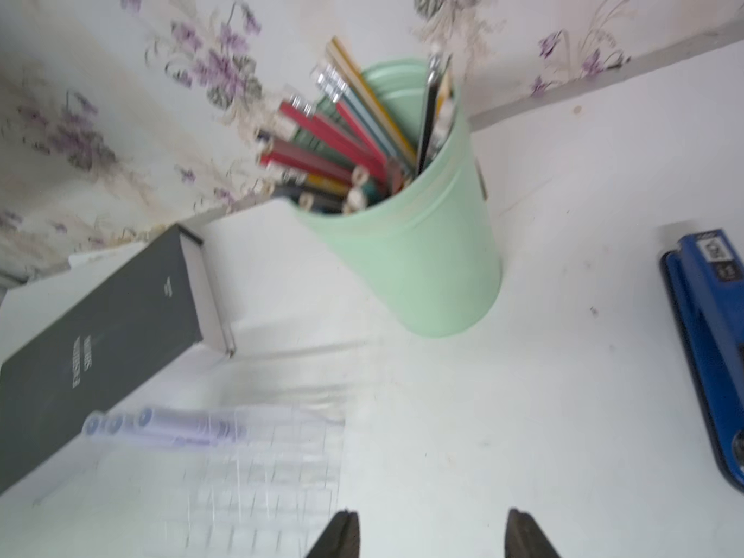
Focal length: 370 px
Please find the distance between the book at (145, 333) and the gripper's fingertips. approx. 396 mm
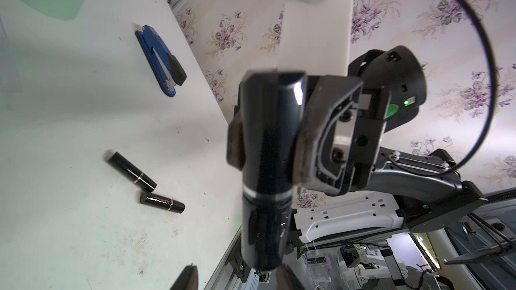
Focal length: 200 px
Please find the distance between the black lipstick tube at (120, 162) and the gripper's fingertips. approx. 274 mm
